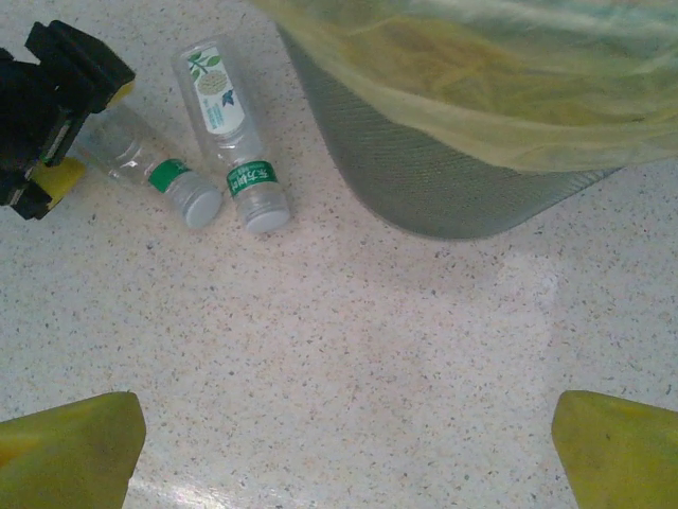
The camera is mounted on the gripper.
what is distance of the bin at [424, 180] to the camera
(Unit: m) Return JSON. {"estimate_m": 0.207}
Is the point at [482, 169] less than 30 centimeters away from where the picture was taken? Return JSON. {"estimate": true}
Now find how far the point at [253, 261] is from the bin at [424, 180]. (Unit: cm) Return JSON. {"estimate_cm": 19.8}
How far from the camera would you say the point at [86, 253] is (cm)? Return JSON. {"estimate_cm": 37.7}
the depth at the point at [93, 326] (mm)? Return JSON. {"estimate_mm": 364}
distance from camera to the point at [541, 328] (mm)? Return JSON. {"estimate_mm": 330}
